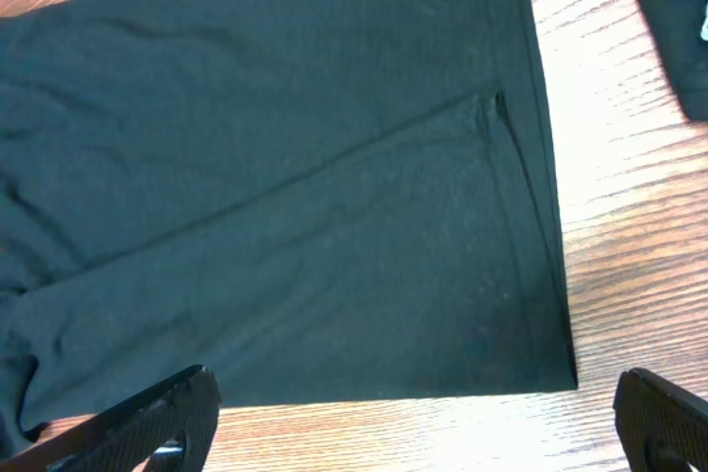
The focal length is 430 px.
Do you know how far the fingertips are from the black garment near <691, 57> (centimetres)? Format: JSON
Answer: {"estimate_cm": 21}
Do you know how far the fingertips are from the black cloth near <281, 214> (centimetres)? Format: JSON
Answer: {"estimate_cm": 22}
